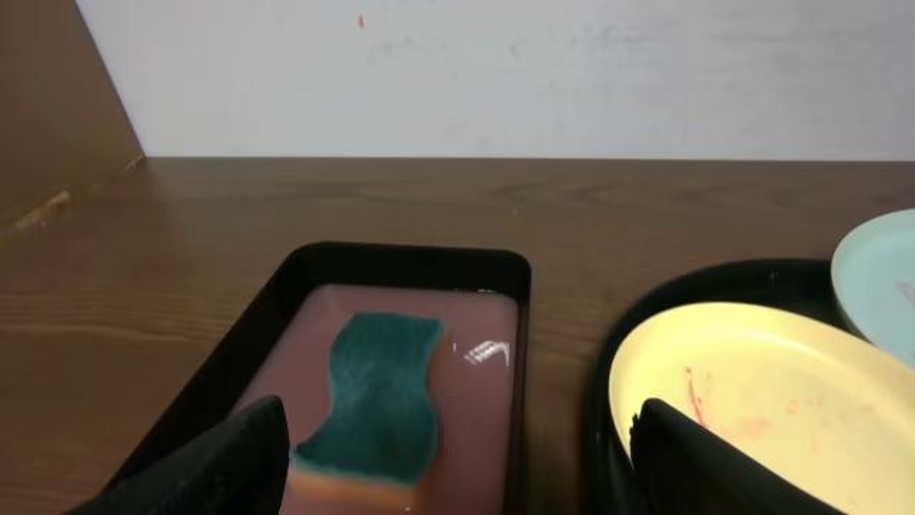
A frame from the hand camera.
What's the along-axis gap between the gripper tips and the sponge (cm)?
About 9 cm
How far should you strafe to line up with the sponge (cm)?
5 cm left
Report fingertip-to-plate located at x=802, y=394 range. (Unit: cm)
About 28 cm
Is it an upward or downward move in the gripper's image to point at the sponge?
Down
